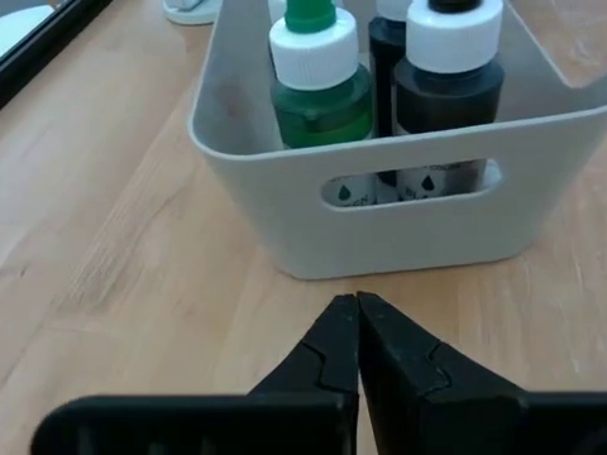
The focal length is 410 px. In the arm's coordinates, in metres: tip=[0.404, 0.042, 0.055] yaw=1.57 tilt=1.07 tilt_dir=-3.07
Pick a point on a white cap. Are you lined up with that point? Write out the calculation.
White cap: pixel (450, 57)
Spot straight below the gripper: (362, 387)
Offset right in the picture ~ 0.037 m
Offset up in the picture ~ 0.067 m
Picture right, in the arm's axes = (cos(yaw), sin(yaw)) = (cos(1.57), sin(1.57)) = (0.001, 1.000)
Picture up, in the arm's axes = (-sin(yaw), cos(yaw)) = (-1.000, 0.001)
Move = offset right * picture right + offset up * picture up = 0.037 * (0.001, 1.000) + 0.067 * (-1.000, 0.001) = (-0.067, 0.037) m
New position = tip + move = (0.404, 0.042) + (-0.067, 0.037) = (0.337, 0.079) m
Distance to move = sqrt((-0.067)**2 + 0.037**2) = 0.077 m
Lined up (within 0.02 m)? 0.077 >= 0.02, so no
